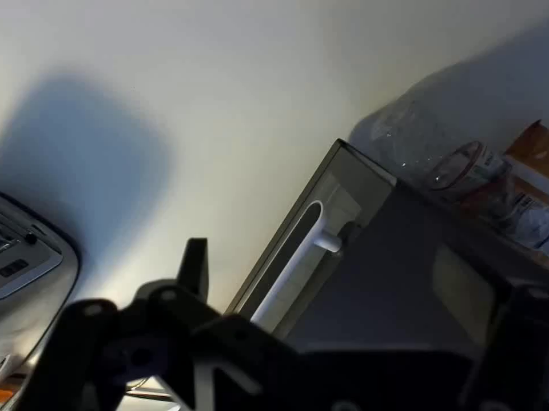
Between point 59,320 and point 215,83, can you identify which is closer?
point 59,320

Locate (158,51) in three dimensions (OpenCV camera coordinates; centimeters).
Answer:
(-13.2, -17.5, 46.7)

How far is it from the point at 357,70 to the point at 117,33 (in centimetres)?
27.1

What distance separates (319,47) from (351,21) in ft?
0.13

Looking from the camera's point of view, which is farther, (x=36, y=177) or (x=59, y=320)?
(x=36, y=177)

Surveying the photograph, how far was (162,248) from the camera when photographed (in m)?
0.53

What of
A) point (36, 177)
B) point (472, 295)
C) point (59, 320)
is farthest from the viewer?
point (36, 177)

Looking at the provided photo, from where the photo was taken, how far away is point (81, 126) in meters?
0.49

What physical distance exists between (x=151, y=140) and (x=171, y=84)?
7.1cm

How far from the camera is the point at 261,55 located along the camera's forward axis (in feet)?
1.52

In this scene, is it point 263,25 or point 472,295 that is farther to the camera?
point 263,25

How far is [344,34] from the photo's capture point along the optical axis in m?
0.45

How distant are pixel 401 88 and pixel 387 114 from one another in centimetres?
3.0

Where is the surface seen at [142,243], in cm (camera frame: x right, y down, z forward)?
(-17.1, 4.9, 53.1)

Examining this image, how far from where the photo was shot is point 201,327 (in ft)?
0.31

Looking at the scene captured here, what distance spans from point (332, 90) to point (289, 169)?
0.10m

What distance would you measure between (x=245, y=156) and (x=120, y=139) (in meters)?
0.15

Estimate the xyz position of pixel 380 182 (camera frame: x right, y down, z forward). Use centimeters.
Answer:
(8.3, -1.8, 34.0)

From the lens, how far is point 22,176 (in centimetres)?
51.5

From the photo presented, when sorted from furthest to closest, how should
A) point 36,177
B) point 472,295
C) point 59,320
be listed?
1. point 36,177
2. point 472,295
3. point 59,320

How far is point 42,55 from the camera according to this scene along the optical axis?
1.554 feet

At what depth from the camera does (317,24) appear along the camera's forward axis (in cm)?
45.2

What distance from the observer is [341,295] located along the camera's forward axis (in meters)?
0.34
